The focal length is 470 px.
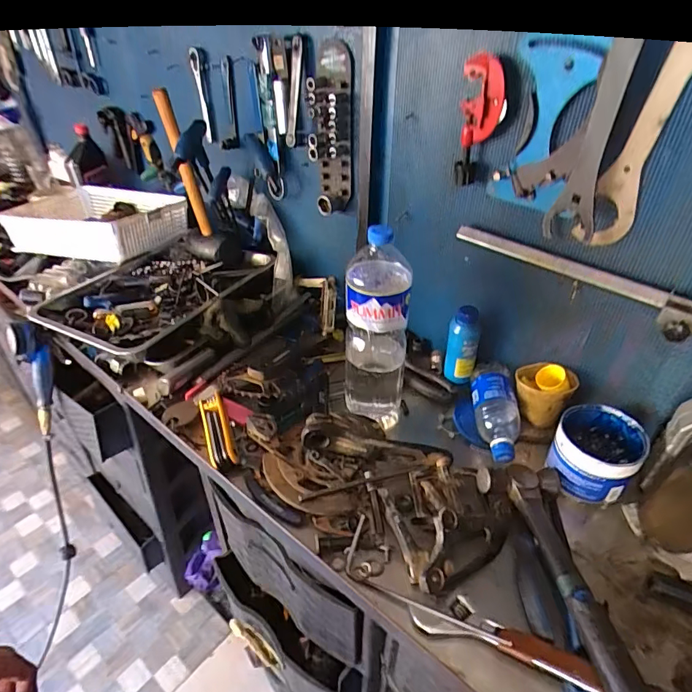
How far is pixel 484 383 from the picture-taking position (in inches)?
27.93

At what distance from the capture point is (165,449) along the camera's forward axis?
3.290ft

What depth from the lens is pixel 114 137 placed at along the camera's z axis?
1137 mm

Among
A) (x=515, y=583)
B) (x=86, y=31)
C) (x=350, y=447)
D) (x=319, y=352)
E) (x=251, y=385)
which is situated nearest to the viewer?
(x=515, y=583)

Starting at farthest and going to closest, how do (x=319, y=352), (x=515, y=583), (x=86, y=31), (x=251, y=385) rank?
(x=86, y=31), (x=319, y=352), (x=251, y=385), (x=515, y=583)

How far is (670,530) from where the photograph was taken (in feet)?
1.773

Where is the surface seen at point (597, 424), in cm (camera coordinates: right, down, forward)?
(33.9, 10.6, 63.4)

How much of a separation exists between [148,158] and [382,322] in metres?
0.776

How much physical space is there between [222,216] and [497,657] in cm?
86.6

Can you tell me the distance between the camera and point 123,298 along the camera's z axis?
88.0cm

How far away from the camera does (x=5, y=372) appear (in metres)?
1.908

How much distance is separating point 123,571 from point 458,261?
1318 mm

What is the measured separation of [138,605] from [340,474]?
1037 millimetres

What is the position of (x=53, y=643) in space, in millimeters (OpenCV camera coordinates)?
(-761, 775, 1222)

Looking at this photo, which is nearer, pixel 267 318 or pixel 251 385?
pixel 251 385

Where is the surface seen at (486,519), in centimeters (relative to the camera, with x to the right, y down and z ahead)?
(16.8, 20.8, 56.4)

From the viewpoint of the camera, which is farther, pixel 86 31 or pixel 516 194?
pixel 86 31

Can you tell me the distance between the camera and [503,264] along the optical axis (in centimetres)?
65.1

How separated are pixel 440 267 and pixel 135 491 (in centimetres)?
93.2

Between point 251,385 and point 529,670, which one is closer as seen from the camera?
point 529,670

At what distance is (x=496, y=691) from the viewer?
1.517 ft

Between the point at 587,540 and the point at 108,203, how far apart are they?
3.830 feet

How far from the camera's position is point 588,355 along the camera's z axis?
2.147 feet
